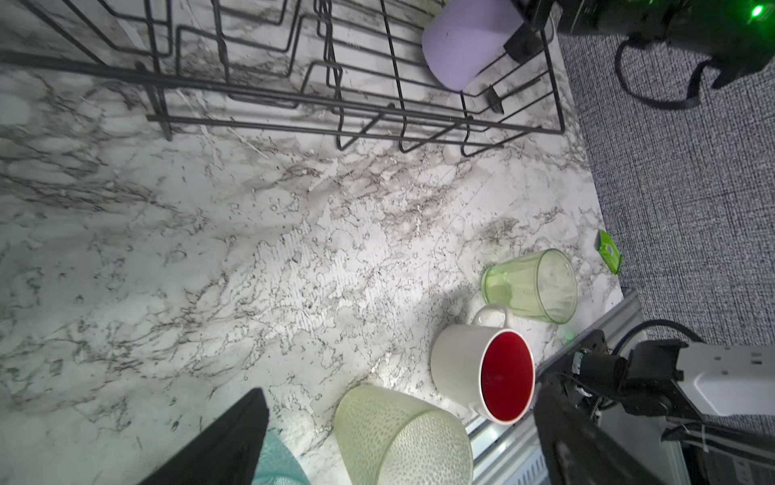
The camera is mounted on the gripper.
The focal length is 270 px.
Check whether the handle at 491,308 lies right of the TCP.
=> Yes.
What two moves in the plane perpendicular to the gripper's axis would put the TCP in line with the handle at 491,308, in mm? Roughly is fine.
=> 117 millimetres to the right; 126 millimetres down.
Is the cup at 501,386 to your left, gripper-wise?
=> No.
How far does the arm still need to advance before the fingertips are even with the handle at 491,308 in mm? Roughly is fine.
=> Approximately 203 millimetres.
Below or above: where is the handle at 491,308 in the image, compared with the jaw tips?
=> Above.
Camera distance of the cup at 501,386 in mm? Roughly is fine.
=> Approximately 304 millimetres.
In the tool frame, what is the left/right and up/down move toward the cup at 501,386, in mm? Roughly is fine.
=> 119 millimetres to the right; 179 millimetres down.
